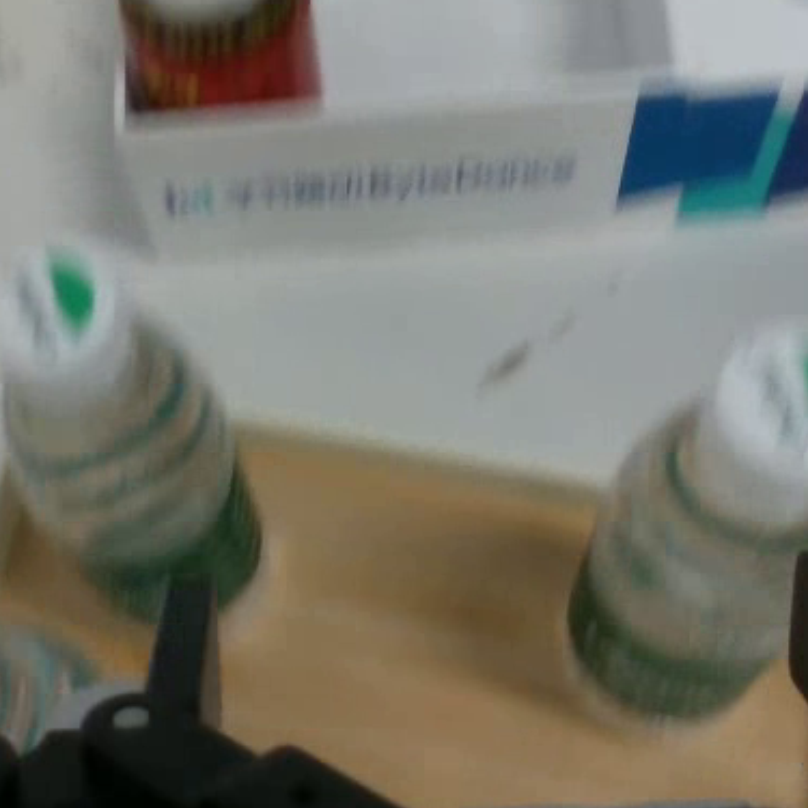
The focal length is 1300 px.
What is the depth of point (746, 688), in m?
0.380
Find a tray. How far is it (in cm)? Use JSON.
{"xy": [395, 634], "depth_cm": 44.6}
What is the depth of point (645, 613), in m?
0.339
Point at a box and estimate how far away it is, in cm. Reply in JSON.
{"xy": [524, 26], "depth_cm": 54.3}
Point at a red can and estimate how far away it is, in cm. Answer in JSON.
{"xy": [216, 5], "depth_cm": 41.8}
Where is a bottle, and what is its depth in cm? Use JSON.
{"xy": [126, 472], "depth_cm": 32.5}
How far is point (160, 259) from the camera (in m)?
0.520
